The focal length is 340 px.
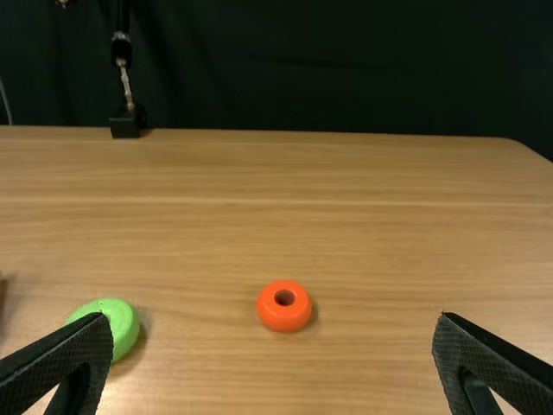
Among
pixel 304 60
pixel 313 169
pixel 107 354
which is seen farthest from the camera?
pixel 304 60

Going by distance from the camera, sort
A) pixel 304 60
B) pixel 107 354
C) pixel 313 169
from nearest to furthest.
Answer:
pixel 107 354
pixel 313 169
pixel 304 60

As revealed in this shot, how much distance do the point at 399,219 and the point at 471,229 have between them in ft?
0.264

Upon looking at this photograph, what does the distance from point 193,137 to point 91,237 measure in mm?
279

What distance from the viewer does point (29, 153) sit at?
1.683 ft

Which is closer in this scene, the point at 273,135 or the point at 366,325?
the point at 366,325

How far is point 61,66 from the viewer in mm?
670

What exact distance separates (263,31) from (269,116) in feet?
0.527

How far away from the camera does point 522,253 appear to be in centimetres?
35.2

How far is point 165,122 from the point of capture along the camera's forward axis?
0.732m

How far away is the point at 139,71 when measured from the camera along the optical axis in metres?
0.679

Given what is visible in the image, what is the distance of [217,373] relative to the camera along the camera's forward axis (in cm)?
23.6

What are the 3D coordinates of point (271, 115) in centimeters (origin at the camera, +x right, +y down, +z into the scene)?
(0.1, -19.8, 70.8)

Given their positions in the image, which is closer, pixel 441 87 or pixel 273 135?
pixel 273 135

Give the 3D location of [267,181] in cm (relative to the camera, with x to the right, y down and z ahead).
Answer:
(-0.5, -3.8, 46.3)

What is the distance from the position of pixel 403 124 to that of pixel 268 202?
1.407 feet

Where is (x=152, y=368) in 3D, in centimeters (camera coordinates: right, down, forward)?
(-8.5, 11.4, 23.7)

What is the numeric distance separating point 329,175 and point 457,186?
179 millimetres

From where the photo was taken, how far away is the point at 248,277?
0.314m

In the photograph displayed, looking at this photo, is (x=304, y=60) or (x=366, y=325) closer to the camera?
(x=366, y=325)

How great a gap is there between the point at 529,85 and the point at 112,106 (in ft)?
2.747

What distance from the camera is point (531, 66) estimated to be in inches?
24.52

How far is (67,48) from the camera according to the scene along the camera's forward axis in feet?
2.140
